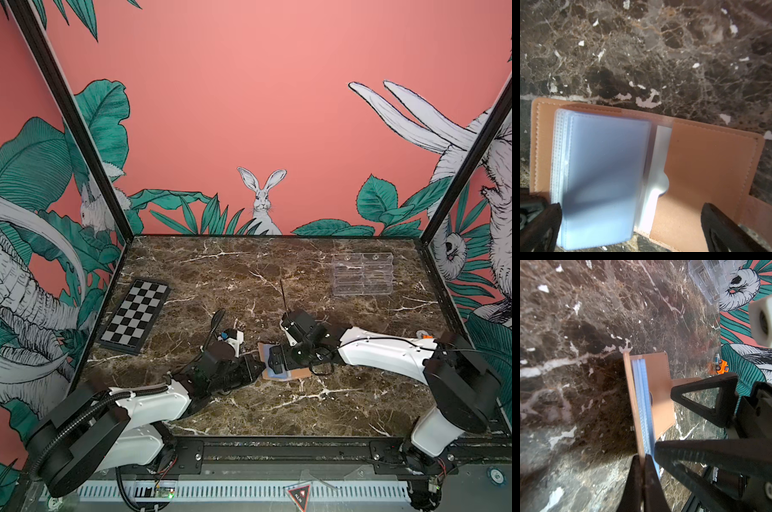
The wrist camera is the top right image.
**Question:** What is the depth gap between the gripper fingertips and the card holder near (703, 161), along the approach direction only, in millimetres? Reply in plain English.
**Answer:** The approach-axis offset between the TCP and the card holder near (703, 161) is 20 millimetres.

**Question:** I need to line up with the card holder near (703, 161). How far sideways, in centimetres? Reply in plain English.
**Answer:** Lining my fingers up with the card holder near (703, 161) takes a sideways move of 5 centimetres to the right.

